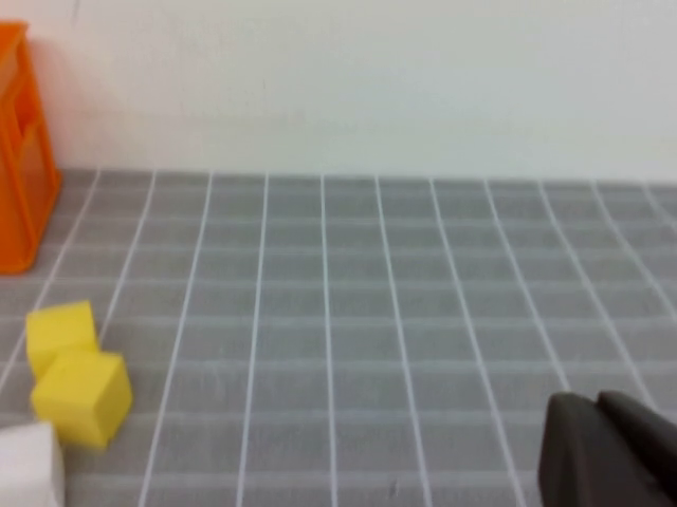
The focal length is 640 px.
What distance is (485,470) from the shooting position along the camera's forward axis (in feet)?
1.195

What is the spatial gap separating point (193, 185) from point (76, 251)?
119 millimetres

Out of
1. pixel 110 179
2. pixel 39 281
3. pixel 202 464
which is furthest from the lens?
pixel 110 179

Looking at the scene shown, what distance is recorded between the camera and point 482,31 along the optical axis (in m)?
0.517

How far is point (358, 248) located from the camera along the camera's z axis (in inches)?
19.82

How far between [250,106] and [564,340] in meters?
0.321

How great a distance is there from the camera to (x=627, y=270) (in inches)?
20.09

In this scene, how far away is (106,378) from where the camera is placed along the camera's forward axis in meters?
0.349

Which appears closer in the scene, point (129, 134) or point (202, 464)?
point (202, 464)

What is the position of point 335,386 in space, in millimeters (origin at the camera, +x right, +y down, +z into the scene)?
(0, 74, 400)

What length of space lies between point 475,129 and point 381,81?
0.317ft

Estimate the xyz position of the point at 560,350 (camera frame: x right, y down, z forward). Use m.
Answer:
(0.152, 0.057, 0.440)

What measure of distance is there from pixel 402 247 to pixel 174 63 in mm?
244

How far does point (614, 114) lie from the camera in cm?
56.8

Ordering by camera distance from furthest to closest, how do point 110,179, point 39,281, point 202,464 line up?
point 110,179 → point 39,281 → point 202,464

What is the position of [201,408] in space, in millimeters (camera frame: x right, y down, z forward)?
(-79, 83, 379)

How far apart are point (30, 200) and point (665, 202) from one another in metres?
0.536

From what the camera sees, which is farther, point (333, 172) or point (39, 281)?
point (333, 172)

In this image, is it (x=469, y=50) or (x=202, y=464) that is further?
(x=469, y=50)

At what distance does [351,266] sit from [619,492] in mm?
405

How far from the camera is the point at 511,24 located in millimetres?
514

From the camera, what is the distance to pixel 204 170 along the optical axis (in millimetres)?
572

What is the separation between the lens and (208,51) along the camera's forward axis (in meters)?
0.533
